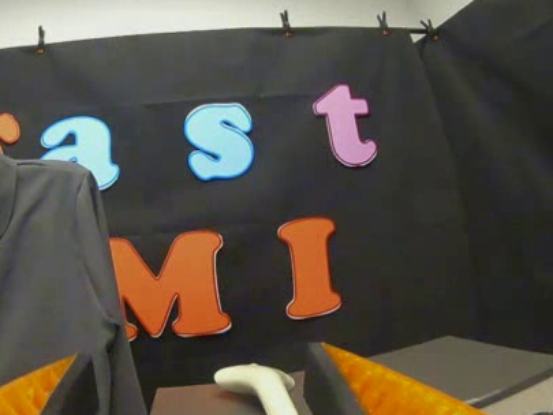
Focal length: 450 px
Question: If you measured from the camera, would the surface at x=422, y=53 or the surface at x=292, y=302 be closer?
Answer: The surface at x=292, y=302

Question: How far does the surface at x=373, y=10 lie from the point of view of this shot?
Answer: 2.46 m

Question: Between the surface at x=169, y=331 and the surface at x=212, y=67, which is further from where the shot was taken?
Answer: The surface at x=212, y=67

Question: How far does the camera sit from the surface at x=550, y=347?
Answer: 1.13 m

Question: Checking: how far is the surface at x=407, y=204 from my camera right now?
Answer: 1.42 m

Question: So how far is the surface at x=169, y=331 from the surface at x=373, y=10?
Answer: 2.38 m

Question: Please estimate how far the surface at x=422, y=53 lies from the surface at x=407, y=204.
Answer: 0.75 m

